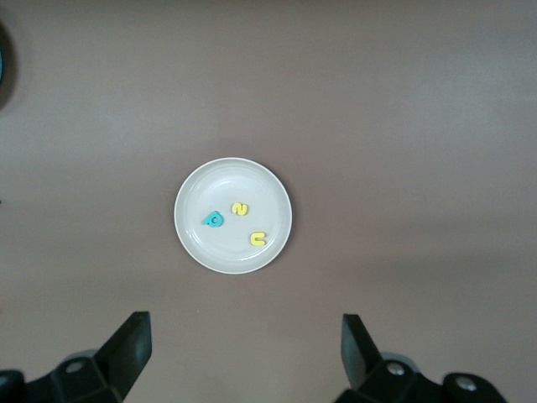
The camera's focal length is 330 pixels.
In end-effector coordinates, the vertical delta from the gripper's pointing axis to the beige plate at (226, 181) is 0.050 m up.
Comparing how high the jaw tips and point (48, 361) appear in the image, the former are higher.
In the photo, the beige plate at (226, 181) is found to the left of the gripper.
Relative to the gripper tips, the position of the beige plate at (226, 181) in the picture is higher.
